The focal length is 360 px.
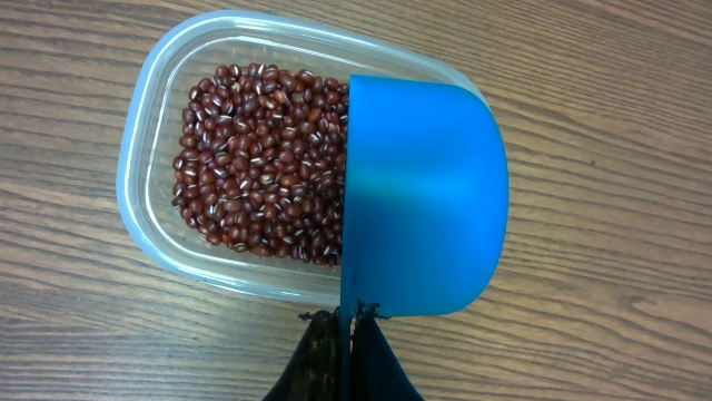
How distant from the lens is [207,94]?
0.561 feet

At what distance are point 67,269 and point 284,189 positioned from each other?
13.8 cm

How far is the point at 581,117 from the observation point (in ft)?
0.838

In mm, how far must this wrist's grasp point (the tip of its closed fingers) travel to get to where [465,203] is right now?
57

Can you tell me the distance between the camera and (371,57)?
16.2 centimetres

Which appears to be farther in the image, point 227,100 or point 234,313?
point 234,313

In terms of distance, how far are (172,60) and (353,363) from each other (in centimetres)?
13.5

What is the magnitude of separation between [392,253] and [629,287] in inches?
9.34

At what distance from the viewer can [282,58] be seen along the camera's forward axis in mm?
166

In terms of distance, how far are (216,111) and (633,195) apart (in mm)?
287

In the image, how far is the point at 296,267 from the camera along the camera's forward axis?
0.174 m

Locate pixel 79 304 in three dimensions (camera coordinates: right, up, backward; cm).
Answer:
(-15.4, -6.0, -20.2)

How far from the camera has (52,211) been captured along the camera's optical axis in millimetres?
200

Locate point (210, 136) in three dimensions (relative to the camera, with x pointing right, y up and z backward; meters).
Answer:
(-0.066, 0.029, -0.167)

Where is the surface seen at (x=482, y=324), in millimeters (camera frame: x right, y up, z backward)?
(86, -84, -240)

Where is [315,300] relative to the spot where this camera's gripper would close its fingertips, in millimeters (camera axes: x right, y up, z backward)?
(-16, -9, -61)

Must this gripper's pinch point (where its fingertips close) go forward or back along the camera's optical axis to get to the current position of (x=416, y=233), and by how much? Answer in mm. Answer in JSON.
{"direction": "forward", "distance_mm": 25}

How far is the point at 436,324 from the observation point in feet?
0.771

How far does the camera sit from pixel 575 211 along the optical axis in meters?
0.253

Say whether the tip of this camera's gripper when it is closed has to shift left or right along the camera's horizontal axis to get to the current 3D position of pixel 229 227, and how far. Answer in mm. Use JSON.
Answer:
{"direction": "left", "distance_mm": 58}

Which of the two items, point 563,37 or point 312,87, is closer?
point 312,87

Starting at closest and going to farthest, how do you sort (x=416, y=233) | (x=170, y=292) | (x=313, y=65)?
(x=416, y=233) → (x=313, y=65) → (x=170, y=292)

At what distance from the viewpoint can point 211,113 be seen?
16.8cm

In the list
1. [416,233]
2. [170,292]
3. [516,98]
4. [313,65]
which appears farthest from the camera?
[516,98]

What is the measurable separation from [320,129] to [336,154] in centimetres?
1.4

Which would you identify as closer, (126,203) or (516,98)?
(126,203)

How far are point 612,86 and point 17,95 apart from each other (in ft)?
1.249
